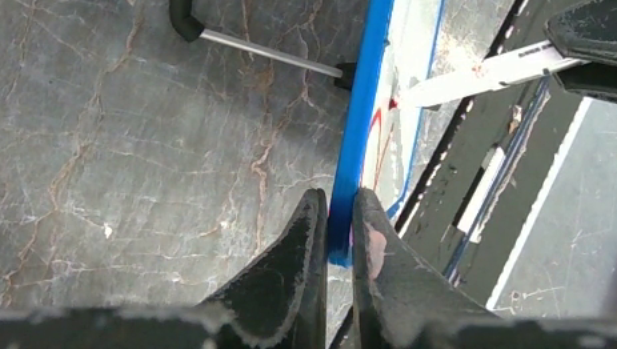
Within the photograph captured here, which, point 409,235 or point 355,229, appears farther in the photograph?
point 409,235

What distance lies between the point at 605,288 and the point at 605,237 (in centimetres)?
5.3

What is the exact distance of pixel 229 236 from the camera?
1.017ft

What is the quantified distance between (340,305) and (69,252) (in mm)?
195

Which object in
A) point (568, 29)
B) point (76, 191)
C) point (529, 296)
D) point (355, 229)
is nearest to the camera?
point (355, 229)

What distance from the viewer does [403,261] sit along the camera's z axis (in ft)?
0.315

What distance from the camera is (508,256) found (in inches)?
17.52

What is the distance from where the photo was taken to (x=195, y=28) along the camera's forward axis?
27.6cm

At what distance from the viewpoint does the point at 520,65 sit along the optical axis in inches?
6.39

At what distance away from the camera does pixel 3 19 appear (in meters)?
0.234

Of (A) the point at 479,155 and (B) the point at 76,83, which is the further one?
(A) the point at 479,155

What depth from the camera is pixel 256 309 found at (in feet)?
0.252

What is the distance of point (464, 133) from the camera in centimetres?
39.9

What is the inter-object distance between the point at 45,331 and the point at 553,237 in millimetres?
499

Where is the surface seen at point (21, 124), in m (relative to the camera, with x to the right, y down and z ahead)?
(-0.118, -0.021, 0.246)

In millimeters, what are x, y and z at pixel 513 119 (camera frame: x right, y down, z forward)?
(156, -42, 426)

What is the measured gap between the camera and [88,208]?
26.8cm

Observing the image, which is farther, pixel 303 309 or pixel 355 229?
pixel 355 229

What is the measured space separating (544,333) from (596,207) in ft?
1.773

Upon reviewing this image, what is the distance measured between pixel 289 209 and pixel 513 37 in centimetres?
21.9

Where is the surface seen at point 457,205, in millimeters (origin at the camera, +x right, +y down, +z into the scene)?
(107, 22, 409)

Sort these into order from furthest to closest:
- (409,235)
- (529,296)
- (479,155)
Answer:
1. (529,296)
2. (479,155)
3. (409,235)
